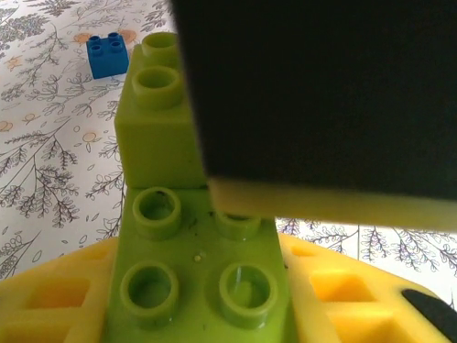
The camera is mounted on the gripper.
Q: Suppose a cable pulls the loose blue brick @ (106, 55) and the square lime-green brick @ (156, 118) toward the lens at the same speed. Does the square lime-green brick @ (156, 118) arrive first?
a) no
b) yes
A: b
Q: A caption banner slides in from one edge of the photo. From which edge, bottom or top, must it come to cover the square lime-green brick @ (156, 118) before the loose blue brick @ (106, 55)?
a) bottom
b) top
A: a
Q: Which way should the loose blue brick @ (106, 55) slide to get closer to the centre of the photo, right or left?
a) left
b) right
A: b
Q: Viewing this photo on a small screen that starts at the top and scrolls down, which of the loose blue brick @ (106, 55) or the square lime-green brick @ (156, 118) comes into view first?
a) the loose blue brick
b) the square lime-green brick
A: a
